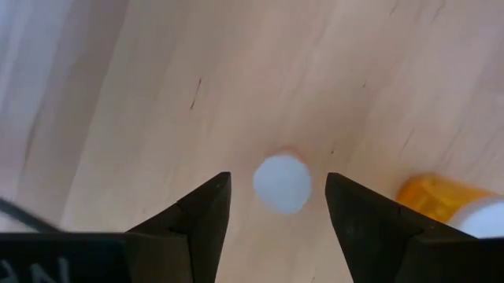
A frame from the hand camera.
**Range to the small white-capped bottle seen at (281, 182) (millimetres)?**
About 117 millimetres from the camera.

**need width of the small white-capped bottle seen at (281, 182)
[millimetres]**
27 millimetres, roughly.

